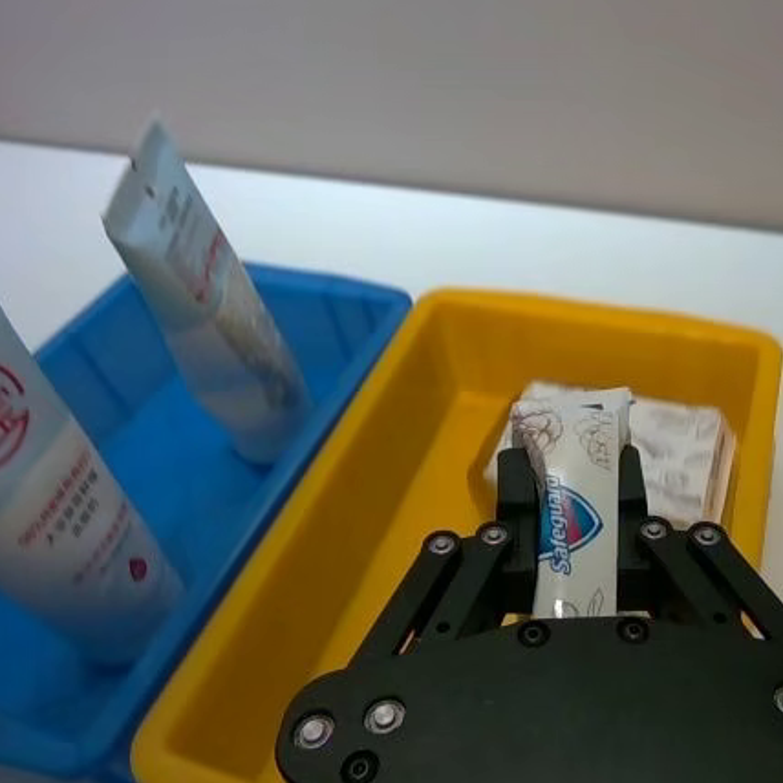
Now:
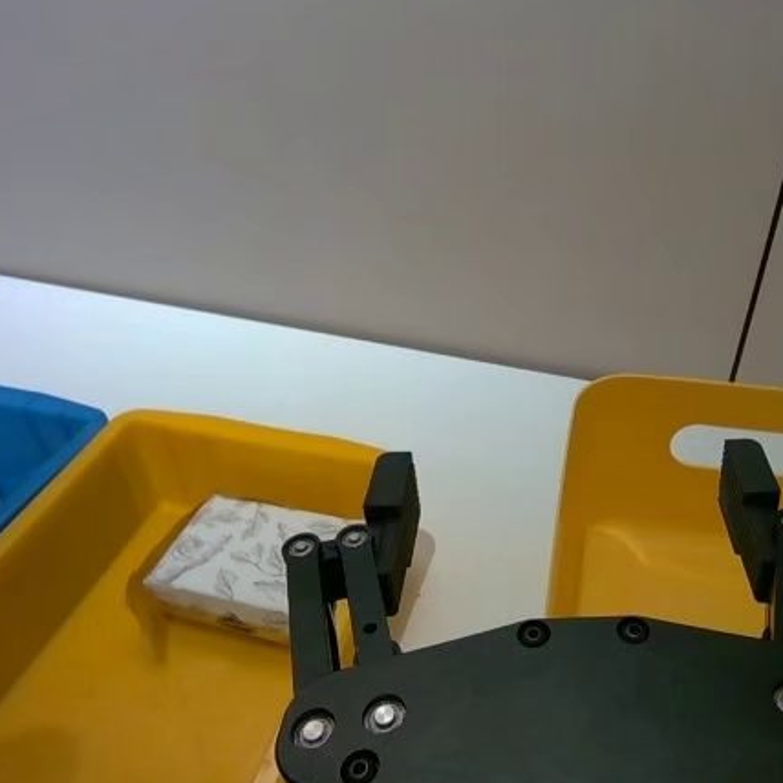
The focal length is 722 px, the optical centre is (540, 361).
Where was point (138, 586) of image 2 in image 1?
[478, 478]
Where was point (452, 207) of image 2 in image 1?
[760, 40]
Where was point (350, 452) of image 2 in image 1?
[689, 330]
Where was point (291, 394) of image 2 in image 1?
[568, 276]
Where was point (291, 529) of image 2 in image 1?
[628, 419]
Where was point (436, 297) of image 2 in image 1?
[724, 158]
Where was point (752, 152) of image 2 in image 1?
out of view
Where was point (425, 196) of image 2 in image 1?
[726, 29]
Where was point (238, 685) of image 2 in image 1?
hidden
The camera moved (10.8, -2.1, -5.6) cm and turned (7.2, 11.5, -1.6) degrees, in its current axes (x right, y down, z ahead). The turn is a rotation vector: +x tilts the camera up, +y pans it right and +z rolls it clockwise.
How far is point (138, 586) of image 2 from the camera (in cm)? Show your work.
In image 1: (478, 478)
Lens distortion: small
With the camera's turn undone = (478, 478) rotated by (-7.2, -11.5, 1.6) degrees = (318, 577)
Disparity in x = 318 - 138 = 180 px
Pixels from centre = 318 - 540 = -222 px
Depth = (focal length × move right - pixels from centre × move ahead) / disparity = (722 × 10.8 - (-222) × (-5.6)) / 180 = (7797.6 - 1243.2) / 180 = 6554.4 / 180 = 36.4 cm
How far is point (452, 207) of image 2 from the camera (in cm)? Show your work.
In image 1: (760, 40)
Lens distortion: small
With the camera's turn undone = (760, 40) rotated by (-7.2, -11.5, 1.6) degrees = (609, 157)
Disparity in x = 609 - 452 = 157 px
Pixels from centre = 609 - 540 = 69 px
Depth = (focal length × move right - pixels from centre × move ahead) / disparity = (722 × 10.8 - 69 × (-5.6)) / 157 = (7797.6 - (-386.4)) / 157 = 8184 / 157 = 52.1 cm
